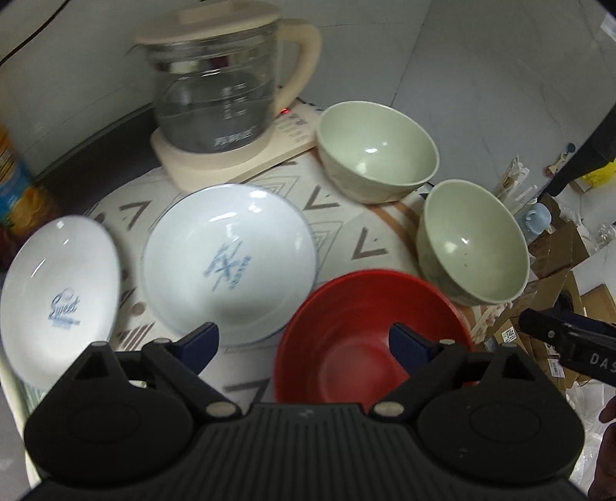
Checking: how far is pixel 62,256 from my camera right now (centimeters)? 25.9 cm
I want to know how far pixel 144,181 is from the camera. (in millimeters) 329 mm
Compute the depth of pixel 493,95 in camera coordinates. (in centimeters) 60.4 cm
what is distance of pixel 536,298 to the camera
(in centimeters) 70.3 cm
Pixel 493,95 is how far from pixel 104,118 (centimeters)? 93.6 cm
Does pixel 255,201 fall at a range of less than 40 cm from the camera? yes
